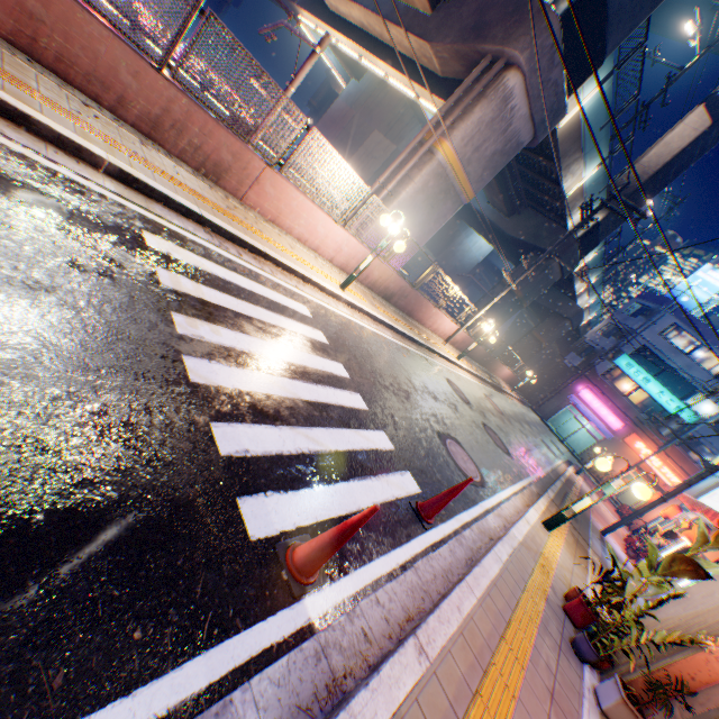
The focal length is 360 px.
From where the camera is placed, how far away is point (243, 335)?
459 centimetres

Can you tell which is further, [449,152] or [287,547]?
[449,152]

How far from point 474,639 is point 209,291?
16.0 feet

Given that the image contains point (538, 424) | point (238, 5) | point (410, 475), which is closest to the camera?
point (410, 475)

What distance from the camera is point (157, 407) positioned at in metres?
2.85

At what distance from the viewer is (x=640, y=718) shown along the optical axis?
3.99 meters

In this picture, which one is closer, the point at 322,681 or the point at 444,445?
the point at 322,681

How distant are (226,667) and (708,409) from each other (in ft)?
140

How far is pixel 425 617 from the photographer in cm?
319

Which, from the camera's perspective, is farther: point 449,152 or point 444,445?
point 449,152

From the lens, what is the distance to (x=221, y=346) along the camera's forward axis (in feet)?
13.4

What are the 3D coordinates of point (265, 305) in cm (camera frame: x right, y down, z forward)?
(-151, -88, 578)

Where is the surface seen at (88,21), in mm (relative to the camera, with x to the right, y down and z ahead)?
(-3815, -4747, 5055)

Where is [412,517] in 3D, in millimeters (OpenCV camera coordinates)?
(676, 2000, 4555)

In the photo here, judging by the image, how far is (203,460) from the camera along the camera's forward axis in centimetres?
282

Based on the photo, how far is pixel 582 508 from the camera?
770 cm

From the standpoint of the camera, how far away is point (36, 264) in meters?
2.94

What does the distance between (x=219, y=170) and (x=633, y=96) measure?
18.4m

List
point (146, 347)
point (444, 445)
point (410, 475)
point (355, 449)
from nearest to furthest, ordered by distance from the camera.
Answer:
1. point (146, 347)
2. point (355, 449)
3. point (410, 475)
4. point (444, 445)

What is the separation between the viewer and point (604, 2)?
10.6 metres

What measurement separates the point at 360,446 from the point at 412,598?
1839 millimetres

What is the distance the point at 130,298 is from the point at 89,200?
1656mm

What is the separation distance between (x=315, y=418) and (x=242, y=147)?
6.00 meters
